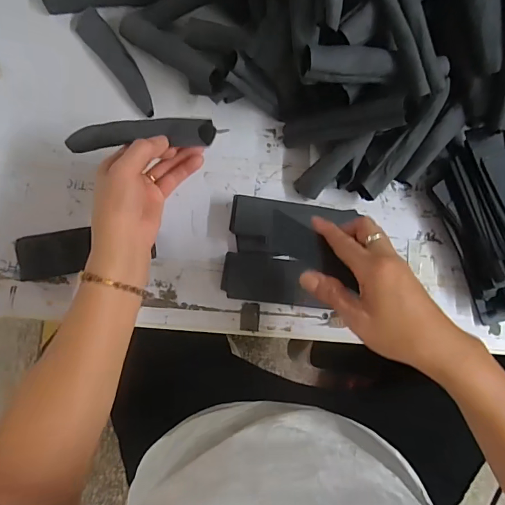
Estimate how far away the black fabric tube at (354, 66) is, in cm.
41.2
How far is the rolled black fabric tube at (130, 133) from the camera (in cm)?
41.3
